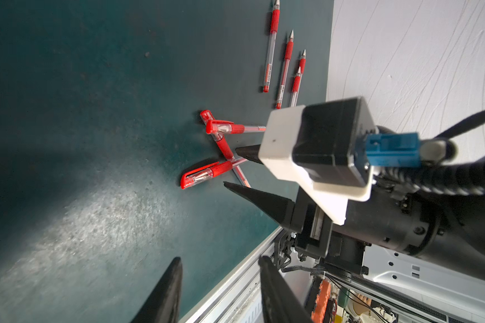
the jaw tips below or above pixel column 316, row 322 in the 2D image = Above.
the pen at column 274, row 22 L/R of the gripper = Right.
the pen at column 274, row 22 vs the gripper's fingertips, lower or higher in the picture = Higher.
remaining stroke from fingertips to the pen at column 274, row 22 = 273 millimeters.
